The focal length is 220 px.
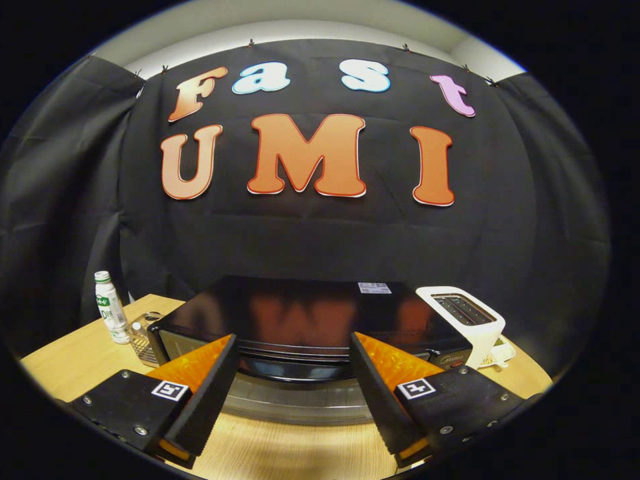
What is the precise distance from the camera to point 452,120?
0.562m

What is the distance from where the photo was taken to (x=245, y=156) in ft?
1.965

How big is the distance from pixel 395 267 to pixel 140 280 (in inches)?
38.43

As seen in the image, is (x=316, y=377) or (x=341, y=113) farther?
(x=341, y=113)

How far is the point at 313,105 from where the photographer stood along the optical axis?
0.575 metres

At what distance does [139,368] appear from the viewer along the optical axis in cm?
21.1

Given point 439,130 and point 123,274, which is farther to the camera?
point 123,274

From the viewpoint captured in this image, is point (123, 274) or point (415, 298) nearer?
point (415, 298)

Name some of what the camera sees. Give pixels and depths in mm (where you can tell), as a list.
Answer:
- white slot toaster [467, 317]: 269 mm
- black toaster oven [303, 317]: 210 mm
- upright white bottle [110, 308]
- clear glass [144, 337]
- dark handle [293, 368]: 135 mm
- door [297, 403]

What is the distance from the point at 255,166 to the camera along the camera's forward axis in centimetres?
60.1

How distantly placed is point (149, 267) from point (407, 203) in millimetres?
964

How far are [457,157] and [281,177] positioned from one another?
585 millimetres

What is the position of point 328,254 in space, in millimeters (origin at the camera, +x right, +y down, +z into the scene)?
(24, 46, 613)

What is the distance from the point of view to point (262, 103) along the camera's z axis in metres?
0.581

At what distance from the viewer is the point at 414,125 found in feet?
1.865

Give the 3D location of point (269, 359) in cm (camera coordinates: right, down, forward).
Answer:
(-3.7, 10.6, 14.1)

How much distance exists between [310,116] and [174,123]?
549mm

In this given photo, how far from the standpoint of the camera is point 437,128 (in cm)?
56.6
